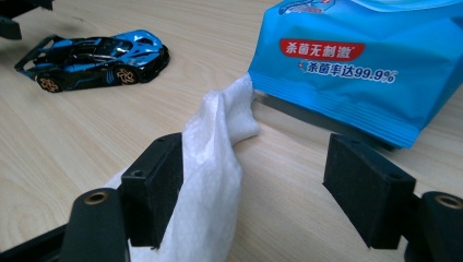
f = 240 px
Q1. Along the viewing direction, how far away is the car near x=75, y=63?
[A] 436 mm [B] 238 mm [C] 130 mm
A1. B

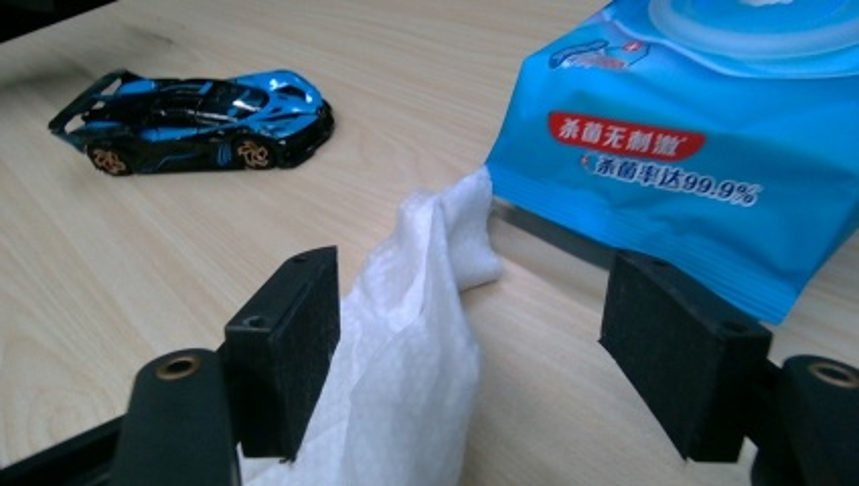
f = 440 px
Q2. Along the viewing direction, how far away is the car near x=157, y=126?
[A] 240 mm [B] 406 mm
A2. A

